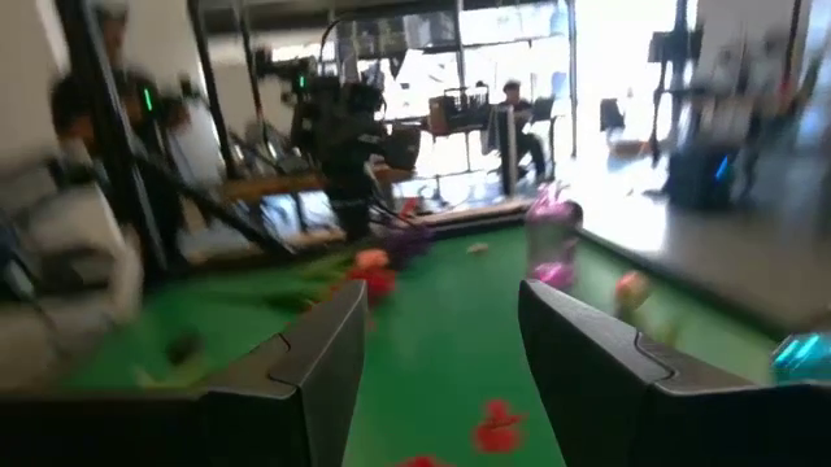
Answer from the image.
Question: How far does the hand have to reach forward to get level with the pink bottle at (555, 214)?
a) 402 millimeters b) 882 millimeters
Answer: a

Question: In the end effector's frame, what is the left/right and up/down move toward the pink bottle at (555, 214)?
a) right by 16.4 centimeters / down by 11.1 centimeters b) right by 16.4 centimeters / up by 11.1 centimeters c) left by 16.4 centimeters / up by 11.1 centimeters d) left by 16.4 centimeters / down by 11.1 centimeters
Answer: a

